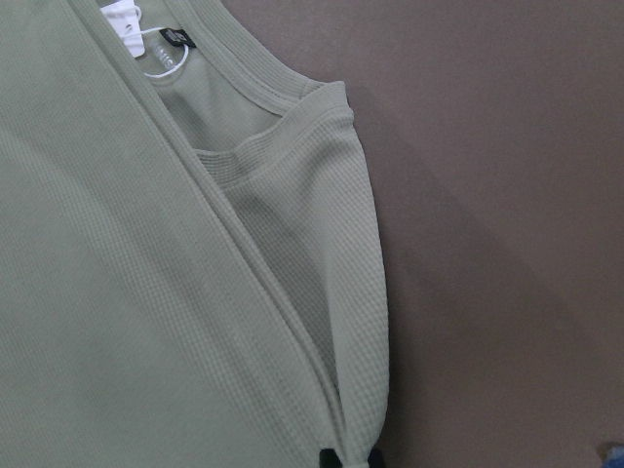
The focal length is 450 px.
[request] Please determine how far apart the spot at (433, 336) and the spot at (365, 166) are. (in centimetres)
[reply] 8.6 cm
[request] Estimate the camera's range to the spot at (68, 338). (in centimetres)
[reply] 23.2 cm
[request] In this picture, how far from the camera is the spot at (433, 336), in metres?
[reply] 0.206 m
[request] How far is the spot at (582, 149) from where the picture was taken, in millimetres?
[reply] 213 mm
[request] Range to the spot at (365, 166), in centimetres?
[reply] 21.9 cm
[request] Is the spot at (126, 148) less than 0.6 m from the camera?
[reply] yes
